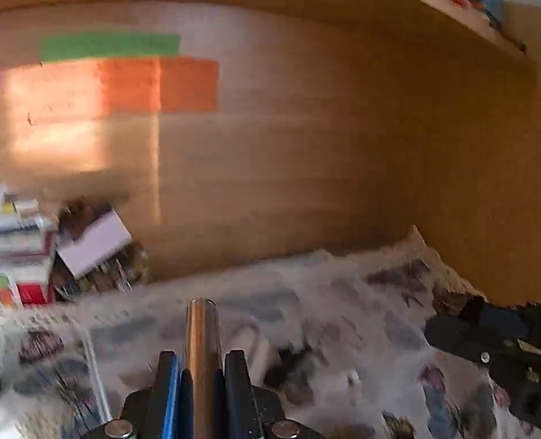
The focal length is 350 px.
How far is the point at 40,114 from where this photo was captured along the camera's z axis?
0.293 metres

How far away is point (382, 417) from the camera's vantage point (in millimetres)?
266

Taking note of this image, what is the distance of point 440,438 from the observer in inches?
9.81

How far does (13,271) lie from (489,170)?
21.51 inches

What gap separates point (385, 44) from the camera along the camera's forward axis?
45.0cm

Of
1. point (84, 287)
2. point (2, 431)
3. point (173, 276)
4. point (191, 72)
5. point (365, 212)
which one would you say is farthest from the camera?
point (365, 212)

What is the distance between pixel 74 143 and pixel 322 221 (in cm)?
36.2

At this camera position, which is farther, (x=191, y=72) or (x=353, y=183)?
(x=353, y=183)

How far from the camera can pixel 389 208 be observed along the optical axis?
1.882ft

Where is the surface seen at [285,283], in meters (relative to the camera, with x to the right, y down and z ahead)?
(0.020, 0.079, 0.432)

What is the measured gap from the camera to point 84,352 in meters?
0.270

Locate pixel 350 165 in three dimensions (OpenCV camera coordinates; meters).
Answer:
(0.121, -0.082, 0.515)

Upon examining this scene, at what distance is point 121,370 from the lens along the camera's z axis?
0.877 feet

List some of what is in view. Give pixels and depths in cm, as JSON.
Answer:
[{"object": "silver metal tube", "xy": [201, 379], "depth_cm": 10.2}, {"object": "bin", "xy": [261, 316], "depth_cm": 36.9}, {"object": "wooden back wall", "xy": [261, 163], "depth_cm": 44.5}, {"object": "butterfly cloth", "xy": [449, 396], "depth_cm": 29.6}]

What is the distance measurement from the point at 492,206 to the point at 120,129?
1.518 feet

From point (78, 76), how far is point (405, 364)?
0.451 m

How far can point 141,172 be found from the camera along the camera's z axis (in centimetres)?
37.6
